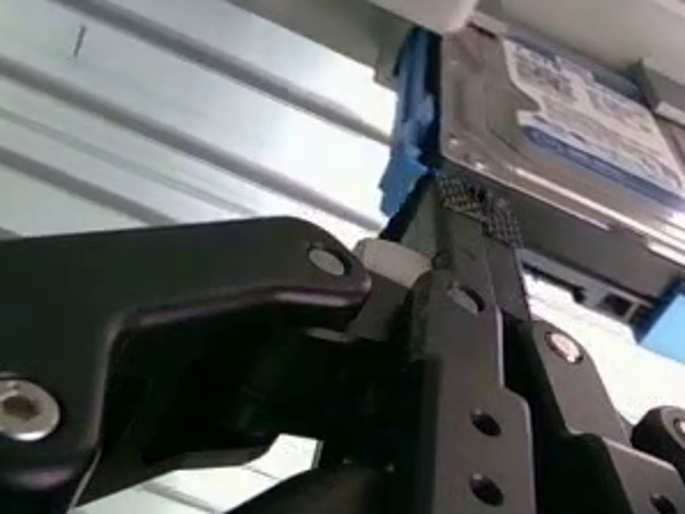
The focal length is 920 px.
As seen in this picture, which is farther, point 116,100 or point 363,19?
point 116,100

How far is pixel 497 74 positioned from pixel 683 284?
9.1 cm

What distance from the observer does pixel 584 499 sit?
10.0cm

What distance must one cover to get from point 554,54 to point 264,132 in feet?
0.404

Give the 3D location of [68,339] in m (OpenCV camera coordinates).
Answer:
(-0.025, 0.008, 0.085)

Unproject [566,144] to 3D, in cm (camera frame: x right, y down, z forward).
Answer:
(6.2, -3.1, 25.2)

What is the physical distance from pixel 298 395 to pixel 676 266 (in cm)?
13.7

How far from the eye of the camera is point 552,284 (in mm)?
226

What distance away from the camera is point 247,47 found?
0.364 meters

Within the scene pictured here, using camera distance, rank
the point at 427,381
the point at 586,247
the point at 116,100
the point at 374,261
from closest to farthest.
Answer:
the point at 427,381
the point at 374,261
the point at 586,247
the point at 116,100

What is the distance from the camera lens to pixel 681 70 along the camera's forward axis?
34.2 cm

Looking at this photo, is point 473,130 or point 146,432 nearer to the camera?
point 146,432

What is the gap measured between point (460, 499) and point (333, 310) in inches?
1.52

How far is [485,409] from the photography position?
10.0 centimetres

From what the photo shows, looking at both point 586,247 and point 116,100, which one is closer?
point 586,247

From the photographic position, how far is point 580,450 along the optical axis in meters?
0.105

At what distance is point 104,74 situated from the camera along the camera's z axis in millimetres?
375

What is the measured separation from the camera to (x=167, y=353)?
99 mm

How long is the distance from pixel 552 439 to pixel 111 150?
314 mm

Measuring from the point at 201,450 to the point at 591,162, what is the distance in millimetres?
168

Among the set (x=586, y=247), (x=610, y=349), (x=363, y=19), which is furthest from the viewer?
(x=610, y=349)

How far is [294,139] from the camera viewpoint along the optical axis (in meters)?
0.382

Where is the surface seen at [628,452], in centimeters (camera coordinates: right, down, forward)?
(3.3, 2.3, 10.4)
